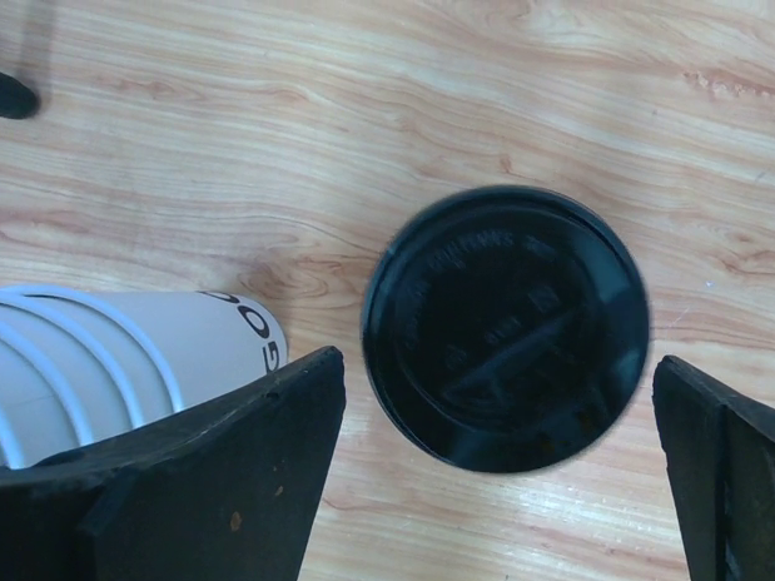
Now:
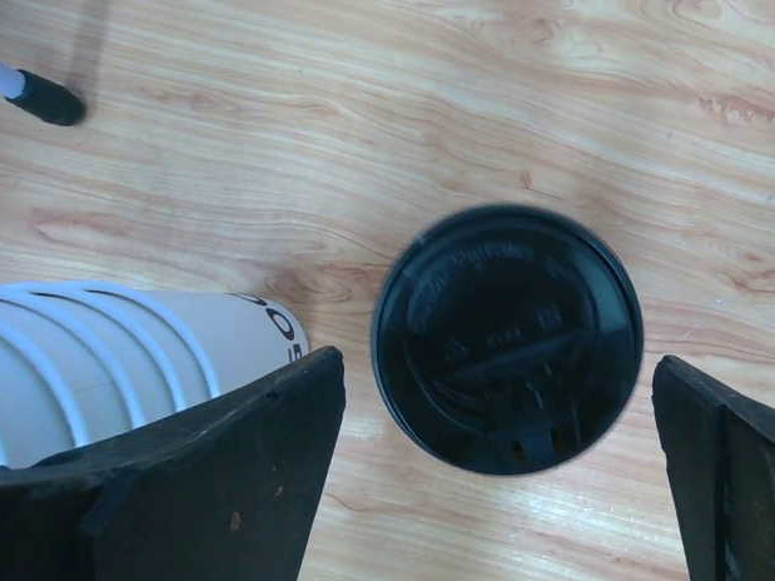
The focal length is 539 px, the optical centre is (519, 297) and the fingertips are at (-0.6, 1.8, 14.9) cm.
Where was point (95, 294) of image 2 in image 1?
[36, 299]
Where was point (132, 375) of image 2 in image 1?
[75, 383]
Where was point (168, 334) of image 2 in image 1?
[120, 338]
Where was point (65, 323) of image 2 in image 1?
[0, 330]
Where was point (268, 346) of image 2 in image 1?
[242, 345]
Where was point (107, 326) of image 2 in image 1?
[47, 330]
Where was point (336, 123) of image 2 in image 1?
[305, 109]
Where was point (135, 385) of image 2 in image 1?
[80, 394]
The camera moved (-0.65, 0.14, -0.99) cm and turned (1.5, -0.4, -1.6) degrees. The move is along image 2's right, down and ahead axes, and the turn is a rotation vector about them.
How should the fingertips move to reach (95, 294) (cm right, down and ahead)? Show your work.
In image 1: (36, 299)
Lens distortion: small
With the camera's turn undone = (36, 299) rotated by (-1.5, 0.4, 1.6) degrees = (43, 300)
Disparity in x = 43 - 95 = -52 px
Pixels from centre = 43 - 519 = -476 px
Depth = (focal length · move right - pixels from centre · move ahead) / disparity = (539 · (-0.65) - (-476) · (-0.99)) / (-52) = (-350.35 - 471.24) / (-52) = -821.59 / (-52) = 15.8 cm
Right of the camera ≈ -12.6 cm
Down from the camera ≈ -0.1 cm
From the fingertips = (right, down, depth) - fingertips = (-12.6, -0.1, 15.8) - (-0.6, 1.8, 14.9) = (-12.0, -1.9, 0.9) cm
Between the fingers? no
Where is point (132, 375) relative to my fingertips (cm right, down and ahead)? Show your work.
In image 1: (75, 383)
Lens distortion: small
With the camera's turn undone = (75, 383) rotated by (-1.5, 0.4, 1.6) degrees = (77, 385)
Disparity in x = 77 - 132 = -55 px
Pixels from centre = 77 - 519 = -442 px
Depth = (focal length · move right - pixels from centre · move ahead) / disparity = (539 · (-0.65) - (-442) · (-0.99)) / (-55) = (-350.35 - 437.58) / (-55) = -787.93 / (-55) = 14.3 cm
Right of the camera = (x - centre x) · depth / focal length = (132 - 519) · 14.3 / 539 = -10.3 cm
Down from the camera = (y - centre y) · depth / focal length = (375 - 297) · 14.3 / 539 = 2.1 cm
From the fingertips = (right, down, depth) - fingertips = (-10.3, 2.1, 14.3) - (-0.6, 1.8, 14.9) = (-9.7, 0.3, -0.6) cm
Between the fingers? no
